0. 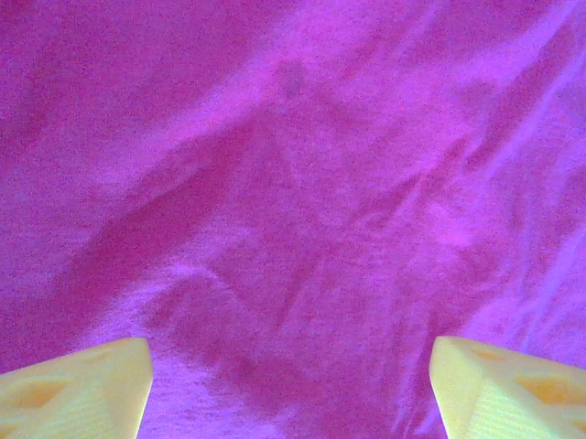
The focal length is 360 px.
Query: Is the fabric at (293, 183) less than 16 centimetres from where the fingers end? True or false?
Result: true
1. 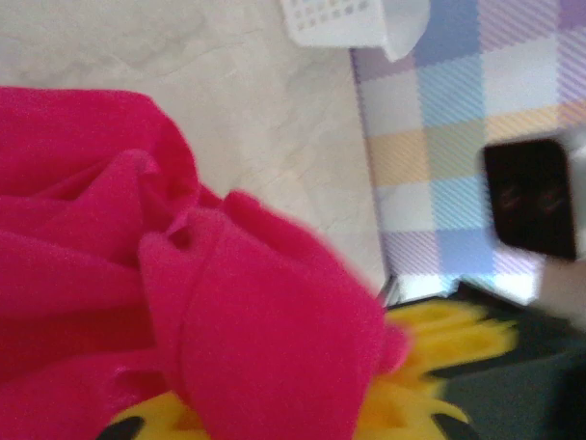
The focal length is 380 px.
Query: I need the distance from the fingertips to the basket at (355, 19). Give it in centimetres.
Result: 32.5
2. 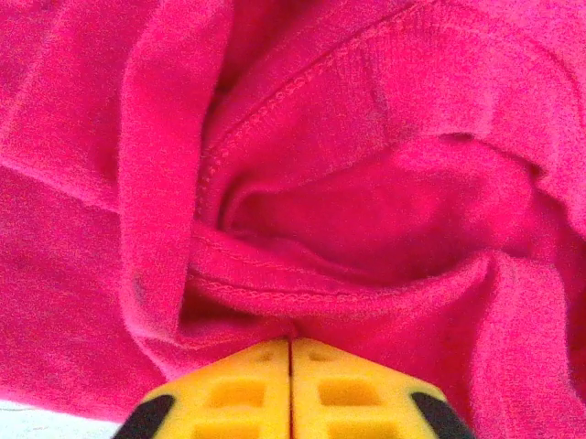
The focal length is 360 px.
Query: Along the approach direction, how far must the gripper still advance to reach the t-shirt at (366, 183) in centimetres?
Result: 1.7
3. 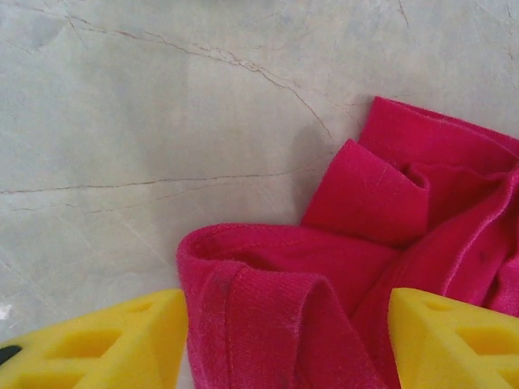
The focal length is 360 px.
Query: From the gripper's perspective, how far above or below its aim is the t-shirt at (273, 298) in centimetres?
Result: 0.9 up
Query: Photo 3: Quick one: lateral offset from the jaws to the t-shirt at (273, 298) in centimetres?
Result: 0.4 left
